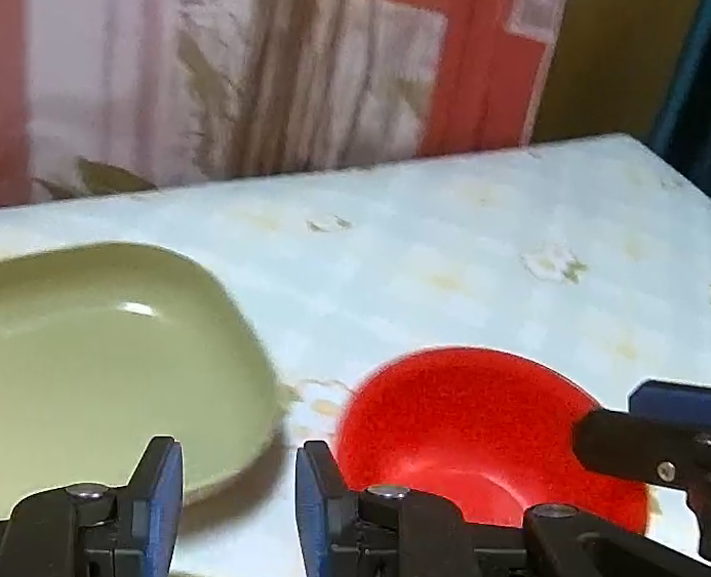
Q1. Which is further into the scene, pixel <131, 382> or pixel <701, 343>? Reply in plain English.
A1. Between pixel <131, 382> and pixel <701, 343>, the one lying at greater depth is pixel <701, 343>.

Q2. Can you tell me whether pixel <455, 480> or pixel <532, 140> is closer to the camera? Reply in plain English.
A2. Between pixel <455, 480> and pixel <532, 140>, the one that comes first in depth is pixel <455, 480>.

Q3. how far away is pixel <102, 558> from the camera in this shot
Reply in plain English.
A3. From the lens, pixel <102, 558> is about 95 millimeters away.

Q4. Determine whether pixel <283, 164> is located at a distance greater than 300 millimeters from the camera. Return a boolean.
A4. true

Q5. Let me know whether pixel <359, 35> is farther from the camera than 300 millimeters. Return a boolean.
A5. true

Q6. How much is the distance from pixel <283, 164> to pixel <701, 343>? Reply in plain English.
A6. From pixel <283, 164> to pixel <701, 343> it is 318 millimeters.

